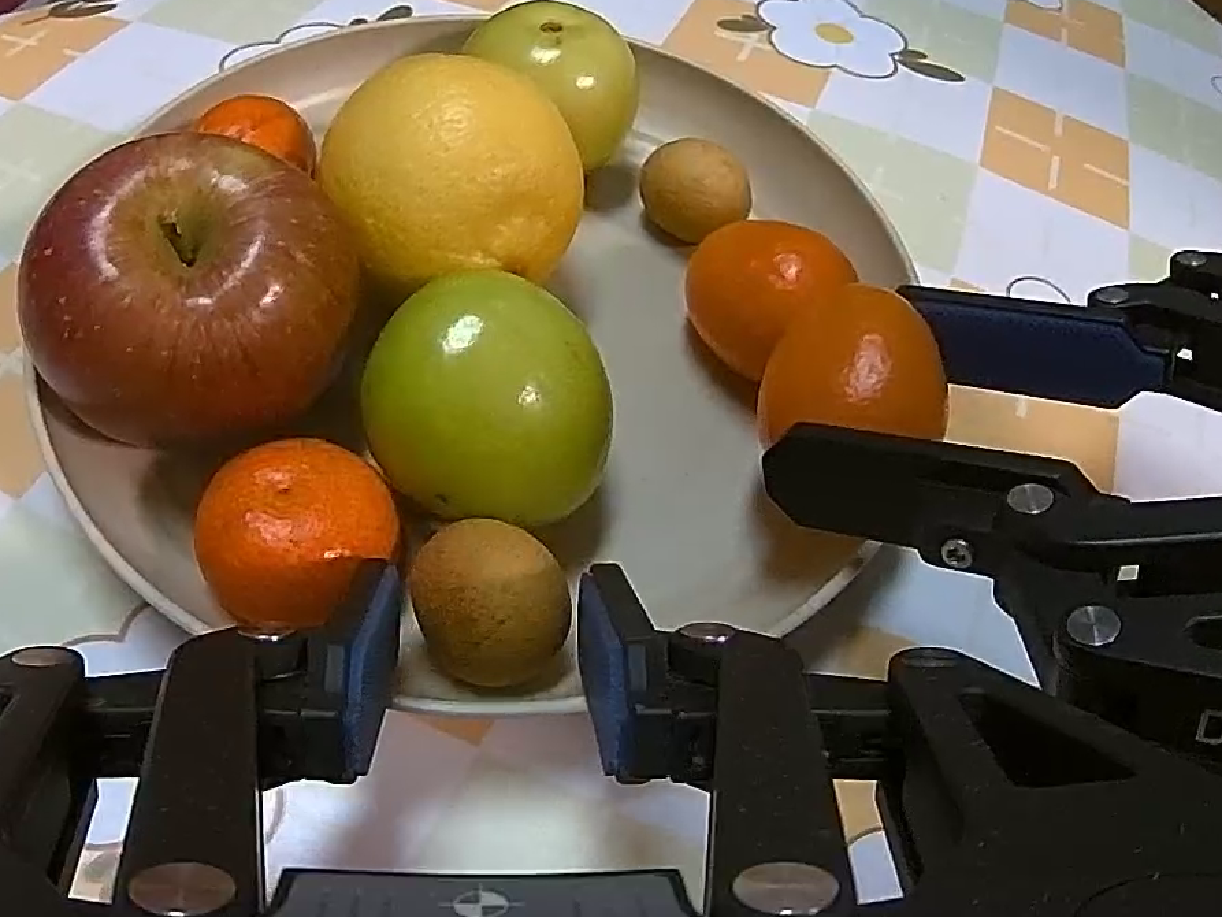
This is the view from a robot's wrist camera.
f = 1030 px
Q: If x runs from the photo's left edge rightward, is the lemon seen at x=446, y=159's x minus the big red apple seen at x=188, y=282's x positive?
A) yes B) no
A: A
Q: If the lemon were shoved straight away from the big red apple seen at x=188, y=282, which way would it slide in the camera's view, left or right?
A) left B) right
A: B
